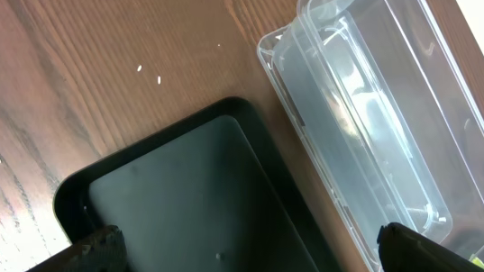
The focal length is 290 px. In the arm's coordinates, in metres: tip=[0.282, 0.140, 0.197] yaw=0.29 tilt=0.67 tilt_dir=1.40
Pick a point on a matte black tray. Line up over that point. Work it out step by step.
Matte black tray: pixel (195, 190)
Going straight down, the gripper lands at: (179, 196)
Error right in the image ≈ 0.015 m
Error up in the image ≈ 0.007 m
Image right, in the arm's axes = (cos(yaw), sin(yaw)) = (cos(0.29), sin(0.29)) = (0.958, 0.286)
Image up, in the arm's axes = (-sin(yaw), cos(yaw)) = (-0.286, 0.958)
Move = error right × image right + error up × image up = 0.015 × (0.958, 0.286) + 0.007 × (-0.286, 0.958) = (0.012, 0.011) m
New position = tip + move = (0.282, 0.140) + (0.012, 0.011) = (0.294, 0.151) m
Length of the move = √(0.012² + 0.011²) = 0.016 m
Lined up before moving (within 0.02 m)? 0.016 < 0.02, so yes
